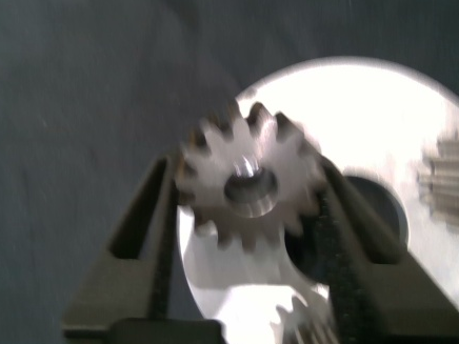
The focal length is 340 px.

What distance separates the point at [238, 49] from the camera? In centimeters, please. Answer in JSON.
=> {"result_cm": 15.0}
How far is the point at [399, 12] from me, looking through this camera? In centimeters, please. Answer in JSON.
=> {"result_cm": 15.1}
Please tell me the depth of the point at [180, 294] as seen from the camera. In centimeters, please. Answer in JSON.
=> {"result_cm": 15.1}
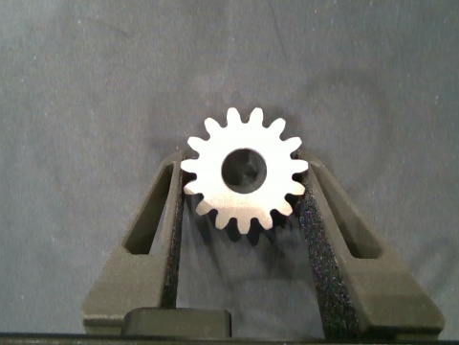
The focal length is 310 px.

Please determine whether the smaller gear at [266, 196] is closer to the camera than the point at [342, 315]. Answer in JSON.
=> {"result": false}
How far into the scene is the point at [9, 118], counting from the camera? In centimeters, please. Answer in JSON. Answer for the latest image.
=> {"result_cm": 12.3}
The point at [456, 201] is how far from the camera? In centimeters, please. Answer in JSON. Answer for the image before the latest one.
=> {"result_cm": 13.6}
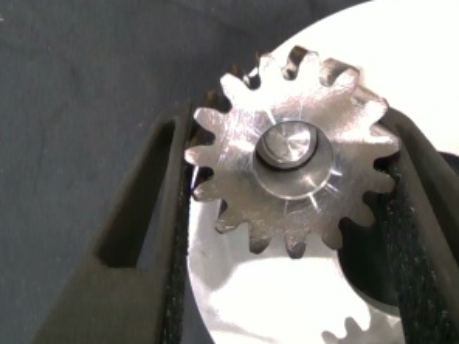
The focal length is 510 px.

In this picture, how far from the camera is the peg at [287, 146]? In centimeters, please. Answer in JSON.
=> {"result_cm": 11.3}
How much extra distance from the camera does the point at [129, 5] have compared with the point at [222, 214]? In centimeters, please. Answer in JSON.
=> {"result_cm": 3.6}
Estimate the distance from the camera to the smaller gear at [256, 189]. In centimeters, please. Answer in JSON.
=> {"result_cm": 10.5}
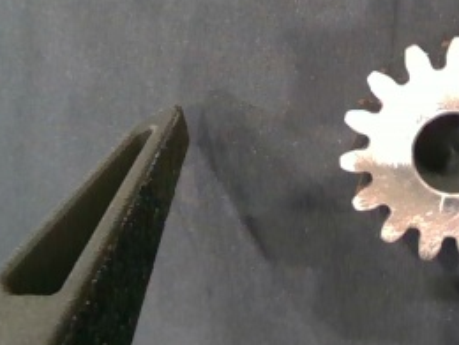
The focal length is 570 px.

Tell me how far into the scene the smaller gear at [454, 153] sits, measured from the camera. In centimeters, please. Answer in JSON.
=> {"result_cm": 11.9}
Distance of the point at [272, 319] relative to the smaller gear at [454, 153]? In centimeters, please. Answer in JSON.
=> {"result_cm": 6.1}
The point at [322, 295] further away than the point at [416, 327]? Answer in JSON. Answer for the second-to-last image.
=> {"result": true}
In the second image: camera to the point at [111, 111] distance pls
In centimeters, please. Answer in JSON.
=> {"result_cm": 12.4}
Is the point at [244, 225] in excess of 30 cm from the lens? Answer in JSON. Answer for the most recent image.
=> {"result": false}
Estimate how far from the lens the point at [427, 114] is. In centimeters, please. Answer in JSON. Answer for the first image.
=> {"result_cm": 14.9}
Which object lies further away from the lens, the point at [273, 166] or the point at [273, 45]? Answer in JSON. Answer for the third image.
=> {"result": "point at [273, 45]"}
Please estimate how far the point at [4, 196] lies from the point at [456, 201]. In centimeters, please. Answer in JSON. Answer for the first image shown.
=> {"result_cm": 19.2}
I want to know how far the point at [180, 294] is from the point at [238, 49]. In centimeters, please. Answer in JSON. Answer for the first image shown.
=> {"result_cm": 11.2}
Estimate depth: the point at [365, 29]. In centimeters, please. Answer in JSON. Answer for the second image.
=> {"result_cm": 12.5}
